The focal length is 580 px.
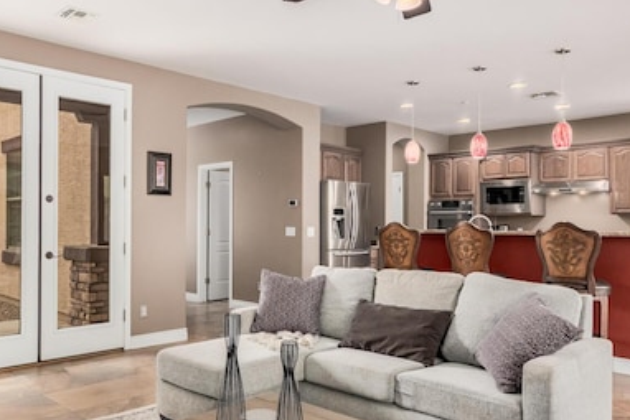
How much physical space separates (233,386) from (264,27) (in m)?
3.31

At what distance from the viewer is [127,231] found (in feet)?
17.3

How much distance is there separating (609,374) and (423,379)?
0.91 meters

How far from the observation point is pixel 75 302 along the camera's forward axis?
16.2 feet

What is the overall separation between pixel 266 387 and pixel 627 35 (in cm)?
398

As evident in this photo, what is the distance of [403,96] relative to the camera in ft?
23.0

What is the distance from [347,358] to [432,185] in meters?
6.85

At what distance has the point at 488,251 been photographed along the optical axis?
4.82 metres

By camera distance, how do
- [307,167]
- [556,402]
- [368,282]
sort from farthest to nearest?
1. [307,167]
2. [368,282]
3. [556,402]

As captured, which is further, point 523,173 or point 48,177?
point 523,173

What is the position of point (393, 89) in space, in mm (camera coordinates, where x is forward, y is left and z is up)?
(6669, -881, 1371)

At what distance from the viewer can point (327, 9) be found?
163 inches

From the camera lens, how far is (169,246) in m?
5.67

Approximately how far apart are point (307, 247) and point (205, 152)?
8.23 feet

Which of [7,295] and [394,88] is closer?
[7,295]

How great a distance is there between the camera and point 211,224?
8.76m

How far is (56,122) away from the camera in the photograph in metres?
4.80

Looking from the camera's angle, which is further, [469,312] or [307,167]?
[307,167]

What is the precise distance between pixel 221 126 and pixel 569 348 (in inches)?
262

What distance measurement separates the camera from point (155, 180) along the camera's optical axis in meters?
5.49

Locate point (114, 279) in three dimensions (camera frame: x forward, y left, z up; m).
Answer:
(5.19, 1.84, -0.64)

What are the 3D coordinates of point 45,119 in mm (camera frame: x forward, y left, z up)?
(4735, 2267, 762)

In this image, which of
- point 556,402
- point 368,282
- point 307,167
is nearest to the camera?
point 556,402
